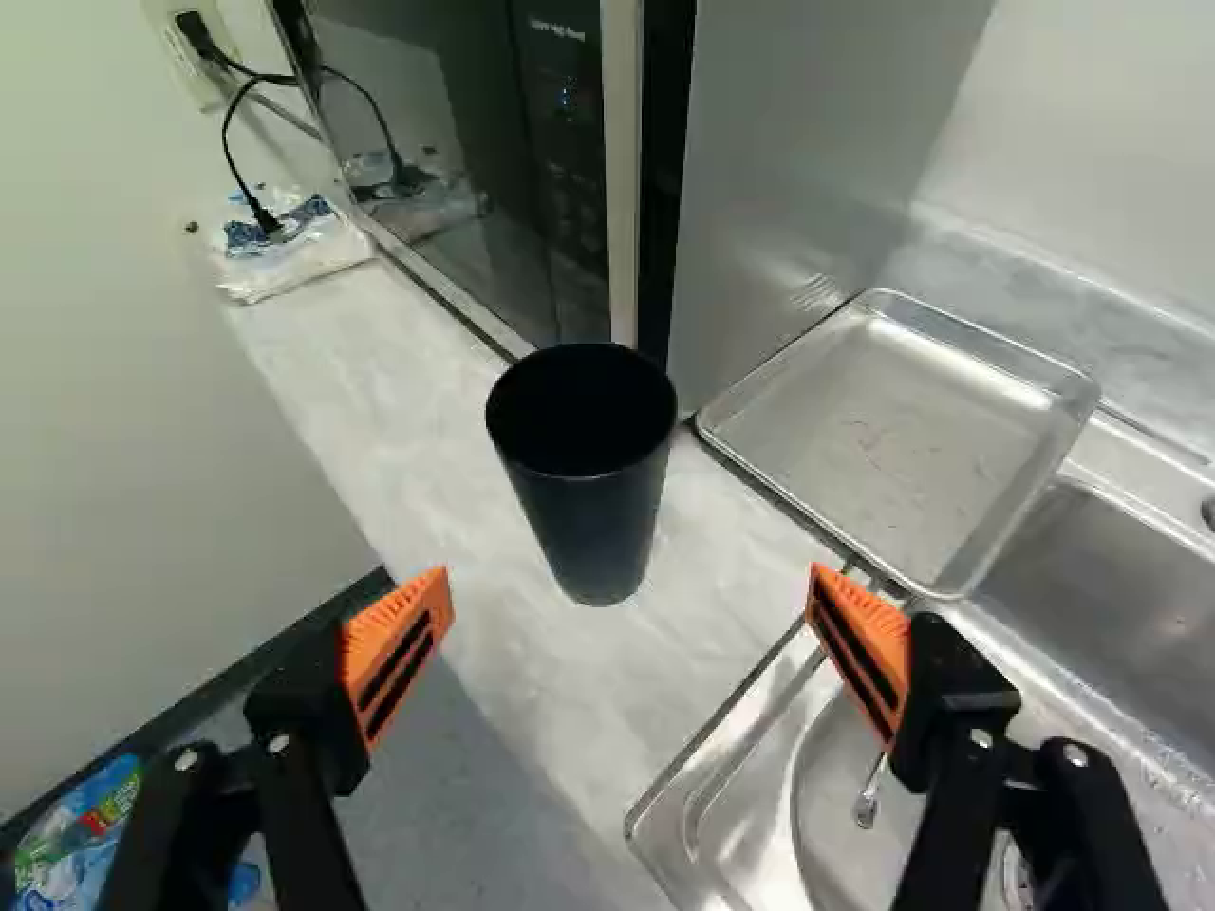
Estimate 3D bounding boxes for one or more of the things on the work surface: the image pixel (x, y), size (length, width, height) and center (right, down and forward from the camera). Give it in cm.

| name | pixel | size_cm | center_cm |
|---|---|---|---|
| black cup | [579, 431] | [8.7, 8.7, 16.7] | [-0.8, 2.7, 27.7] |

